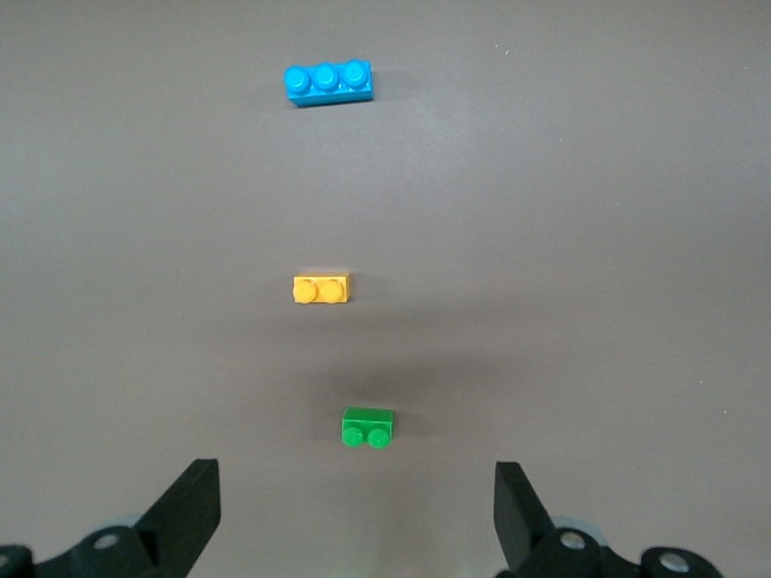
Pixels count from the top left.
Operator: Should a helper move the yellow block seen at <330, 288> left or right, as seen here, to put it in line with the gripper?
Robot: Right
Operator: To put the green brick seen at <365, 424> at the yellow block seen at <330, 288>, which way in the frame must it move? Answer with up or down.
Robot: Up
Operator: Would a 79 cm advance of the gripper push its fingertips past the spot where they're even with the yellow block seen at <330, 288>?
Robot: Yes
